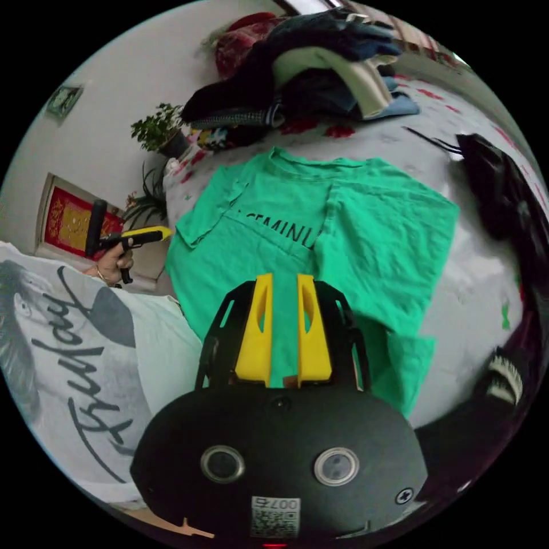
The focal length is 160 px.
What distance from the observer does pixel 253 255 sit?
361 mm

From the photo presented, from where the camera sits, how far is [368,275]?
25.4 cm

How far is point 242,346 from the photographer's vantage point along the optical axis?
71 mm

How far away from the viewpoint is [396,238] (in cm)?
24.4

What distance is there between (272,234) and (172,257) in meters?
0.389

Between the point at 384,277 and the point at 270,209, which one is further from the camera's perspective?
the point at 270,209

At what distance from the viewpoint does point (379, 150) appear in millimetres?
291

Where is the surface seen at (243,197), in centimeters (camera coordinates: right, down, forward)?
(-9.3, -24.2, 43.2)

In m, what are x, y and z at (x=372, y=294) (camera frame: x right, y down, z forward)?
(0.161, 0.022, 0.243)

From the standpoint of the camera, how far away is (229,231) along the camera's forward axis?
1.357ft

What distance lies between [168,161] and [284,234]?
1.332 m

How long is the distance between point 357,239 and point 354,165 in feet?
0.692

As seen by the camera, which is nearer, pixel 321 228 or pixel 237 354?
pixel 237 354

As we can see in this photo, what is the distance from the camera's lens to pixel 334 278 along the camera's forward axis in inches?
10.83

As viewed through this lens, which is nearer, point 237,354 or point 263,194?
point 237,354

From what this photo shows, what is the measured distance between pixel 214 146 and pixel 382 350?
0.971m

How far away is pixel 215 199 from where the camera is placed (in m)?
0.486

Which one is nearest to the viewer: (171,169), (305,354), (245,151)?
(305,354)

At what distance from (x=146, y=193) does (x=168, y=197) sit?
3.075 feet

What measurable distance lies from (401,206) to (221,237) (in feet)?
1.434

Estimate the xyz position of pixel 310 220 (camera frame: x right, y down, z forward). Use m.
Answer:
(0.074, -0.128, 0.327)

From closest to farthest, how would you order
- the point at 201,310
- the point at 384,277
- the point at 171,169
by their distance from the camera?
the point at 384,277, the point at 201,310, the point at 171,169

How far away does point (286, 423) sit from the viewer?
0.127ft
